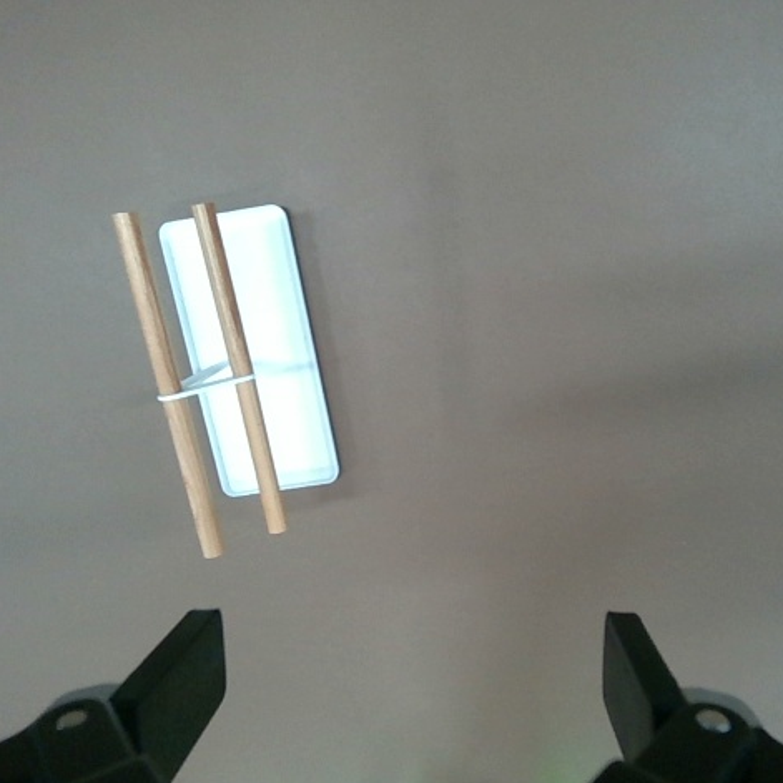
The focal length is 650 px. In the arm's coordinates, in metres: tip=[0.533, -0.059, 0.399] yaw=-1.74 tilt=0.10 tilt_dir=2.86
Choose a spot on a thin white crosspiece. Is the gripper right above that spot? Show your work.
Thin white crosspiece: pixel (200, 384)
Where the gripper would land: (447, 388)
Offset right in the picture ≈ -0.170 m
Offset up in the picture ≈ 0.025 m
Picture right, in the arm's axes = (cos(yaw), sin(yaw)) = (cos(-1.74), sin(-1.74)) = (-0.168, -0.986)
Picture up, in the arm's axes = (-sin(yaw), cos(yaw)) = (0.986, -0.168)
Move = offset right × picture right + offset up × picture up = -0.170 × (-0.168, -0.986) + 0.025 × (0.986, -0.168) = (0.053, 0.163) m
Target = tip + move = (0.533, -0.059) + (0.053, 0.163) = (0.586, 0.104) m
Distance to move = √(0.053² + 0.163²) = 0.171 m
Lined up (within 0.02 m)? 0.171 ≥ 0.02, so no
